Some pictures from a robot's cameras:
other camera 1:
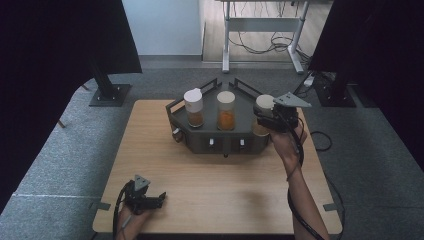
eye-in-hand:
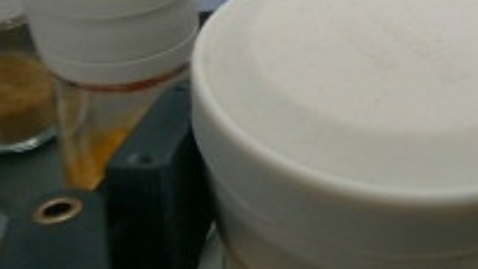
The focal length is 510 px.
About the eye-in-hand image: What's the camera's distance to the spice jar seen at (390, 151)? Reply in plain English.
It's 0.051 m away.

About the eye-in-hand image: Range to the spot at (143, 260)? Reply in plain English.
About 0.074 m.

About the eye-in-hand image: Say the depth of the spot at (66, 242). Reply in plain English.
Maybe 0.063 m.

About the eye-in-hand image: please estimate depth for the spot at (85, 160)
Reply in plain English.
0.204 m from the camera.

